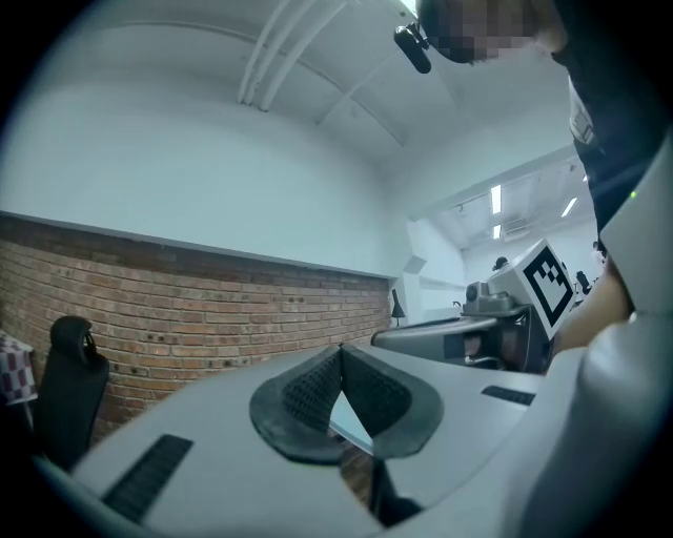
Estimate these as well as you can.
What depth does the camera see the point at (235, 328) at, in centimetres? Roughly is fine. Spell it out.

seventy-three centimetres

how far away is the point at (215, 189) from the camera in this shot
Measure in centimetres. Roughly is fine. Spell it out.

sixty-nine centimetres

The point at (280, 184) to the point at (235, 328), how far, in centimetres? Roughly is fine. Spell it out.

ninety-four centimetres

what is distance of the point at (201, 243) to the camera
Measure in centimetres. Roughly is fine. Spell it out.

sixty-one centimetres

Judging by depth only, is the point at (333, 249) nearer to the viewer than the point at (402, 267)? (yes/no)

yes

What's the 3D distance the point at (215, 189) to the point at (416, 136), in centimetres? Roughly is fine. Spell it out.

two hundred thirty-eight centimetres

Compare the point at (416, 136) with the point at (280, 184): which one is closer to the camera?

the point at (280, 184)

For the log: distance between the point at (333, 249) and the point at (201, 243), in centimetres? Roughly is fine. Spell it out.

eighty-two centimetres

